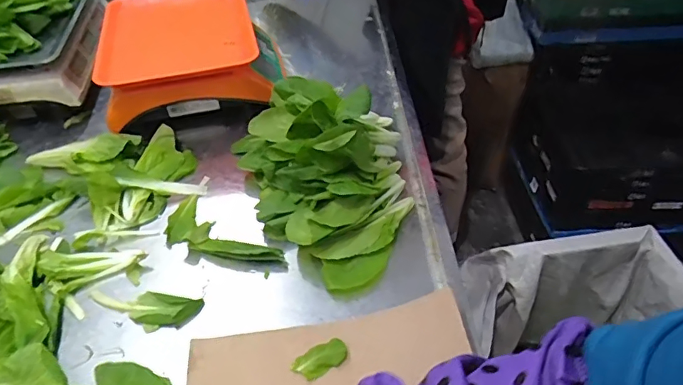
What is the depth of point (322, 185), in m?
0.572
